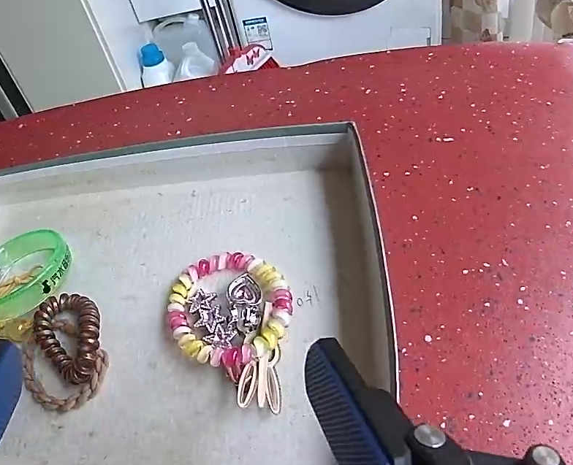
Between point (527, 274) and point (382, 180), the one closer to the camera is point (527, 274).
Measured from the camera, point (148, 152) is 28.0 cm away.
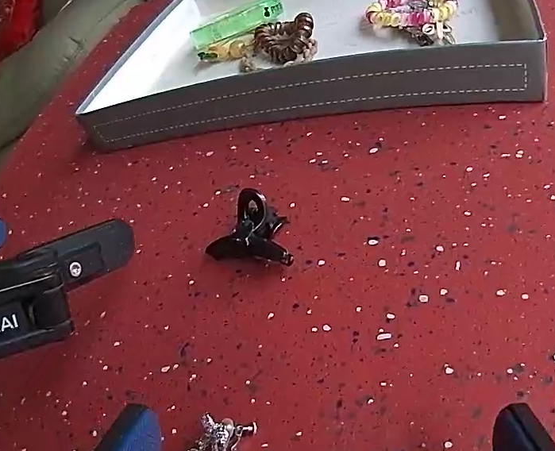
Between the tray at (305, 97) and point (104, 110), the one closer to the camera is the tray at (305, 97).
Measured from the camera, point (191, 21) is 44.3 cm away.
